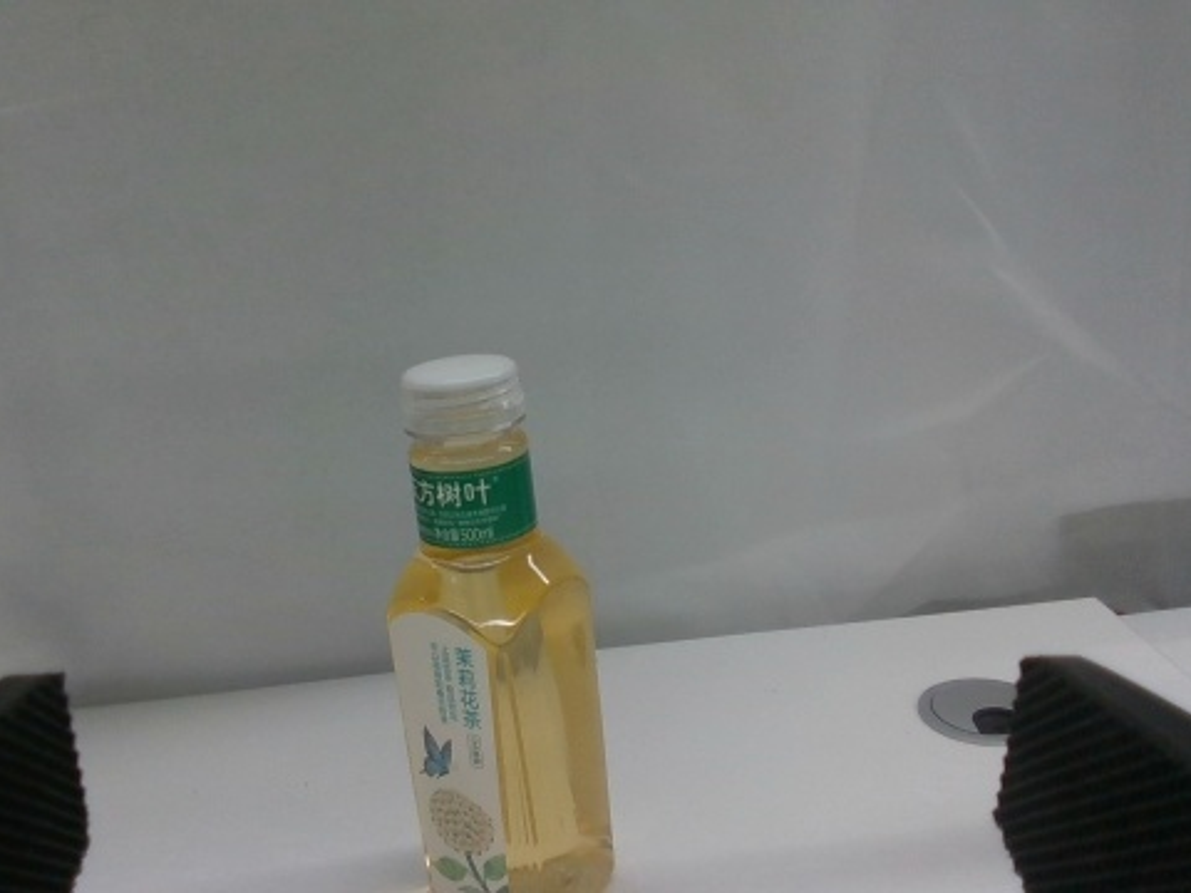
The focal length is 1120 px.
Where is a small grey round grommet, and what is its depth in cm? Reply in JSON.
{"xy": [966, 705], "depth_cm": 50.8}
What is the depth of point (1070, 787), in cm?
10.6
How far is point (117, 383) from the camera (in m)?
0.57
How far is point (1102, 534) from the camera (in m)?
0.64
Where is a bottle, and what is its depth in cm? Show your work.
Location: (492, 611)
Edges: (392, 635), (592, 618)
Span in the image = sqrt((592 - 392)^2 + (635 - 618)^2) = 201 px
Actual span: about 6.9 cm
Depth = focal length * actual span / span in the image = 1120 * 6.9 / 201 = 38.4 cm
